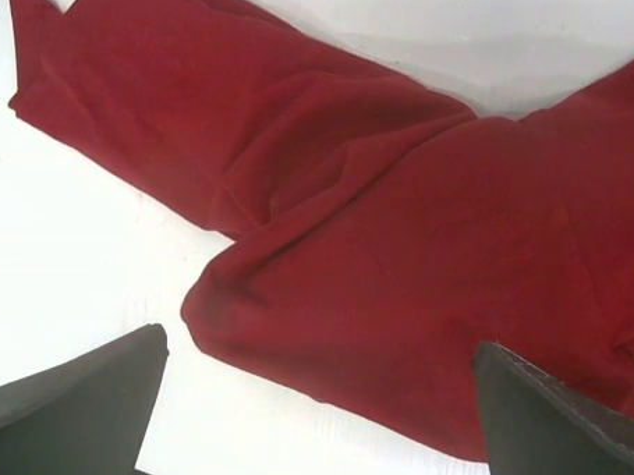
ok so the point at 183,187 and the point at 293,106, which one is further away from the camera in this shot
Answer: The point at 183,187.
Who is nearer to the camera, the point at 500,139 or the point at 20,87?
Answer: The point at 500,139.
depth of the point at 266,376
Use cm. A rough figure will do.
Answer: 29 centimetres.
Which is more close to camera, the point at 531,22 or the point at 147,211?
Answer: The point at 531,22.
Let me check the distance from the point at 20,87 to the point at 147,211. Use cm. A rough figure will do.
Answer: 15 centimetres.
